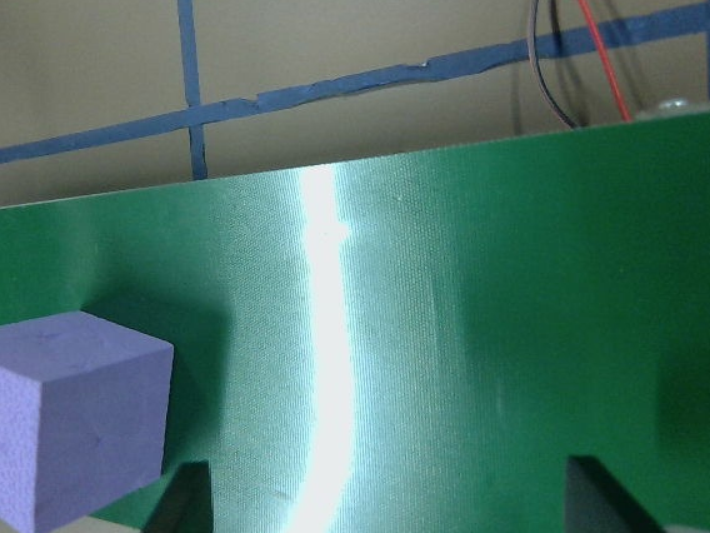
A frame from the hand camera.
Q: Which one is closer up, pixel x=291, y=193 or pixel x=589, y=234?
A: pixel x=589, y=234
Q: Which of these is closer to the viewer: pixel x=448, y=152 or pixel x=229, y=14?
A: pixel x=448, y=152
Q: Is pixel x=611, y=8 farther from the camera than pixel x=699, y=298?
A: Yes.
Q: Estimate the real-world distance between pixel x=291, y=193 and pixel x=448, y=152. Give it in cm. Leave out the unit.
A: 5.9
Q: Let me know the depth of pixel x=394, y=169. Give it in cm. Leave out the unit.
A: 18.9
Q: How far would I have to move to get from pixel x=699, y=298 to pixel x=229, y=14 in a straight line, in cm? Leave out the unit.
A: 24.9
